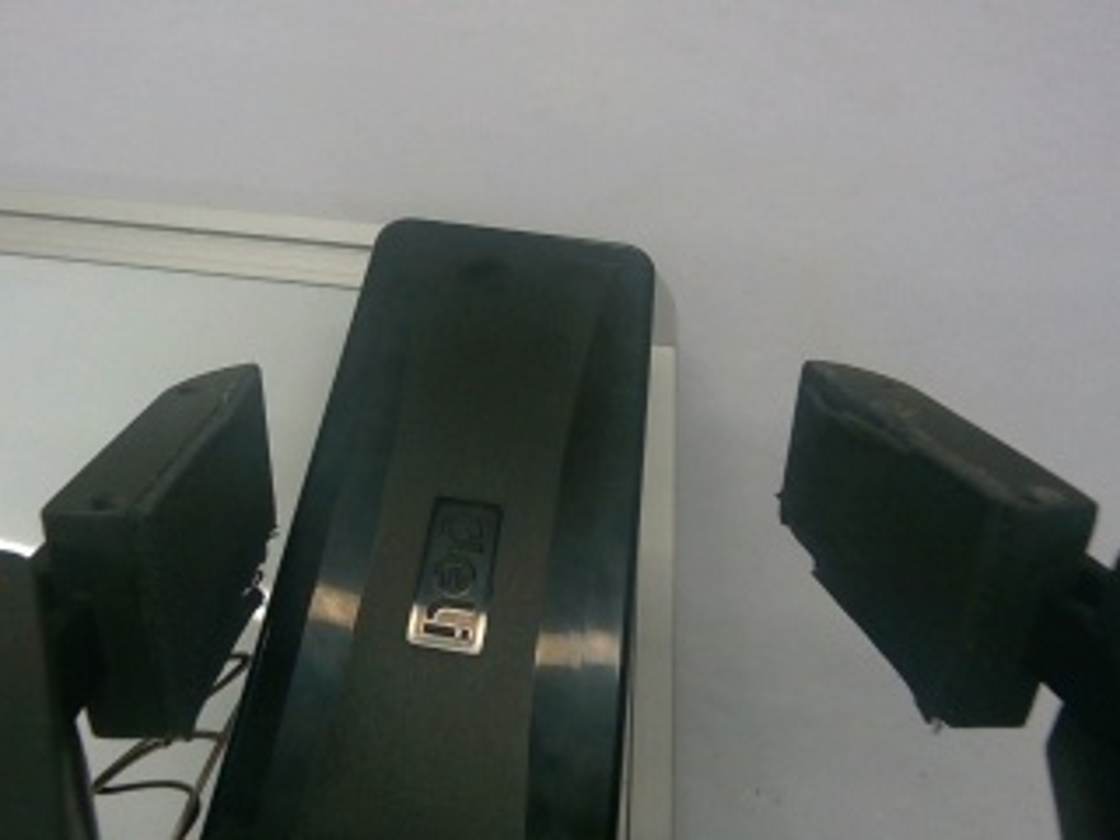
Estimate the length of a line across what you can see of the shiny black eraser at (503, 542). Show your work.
Physical span ≈ 4.9 cm
Edges: (292, 528), (634, 551)
Span in the image = √((634 − 292)² + (551 − 528)²) = 343 px
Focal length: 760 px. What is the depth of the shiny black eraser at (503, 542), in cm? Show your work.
Distance = focal length × physical span / span in the image = 760 × 4.9 / 343 = 10.9 cm
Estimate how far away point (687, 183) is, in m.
0.194
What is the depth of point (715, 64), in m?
0.217
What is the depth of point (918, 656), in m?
0.078
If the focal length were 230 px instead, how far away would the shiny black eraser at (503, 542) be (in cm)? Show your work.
Distance = focal length × physical span / span in the image = 230 × 4.9 / 343 = 3.3 cm
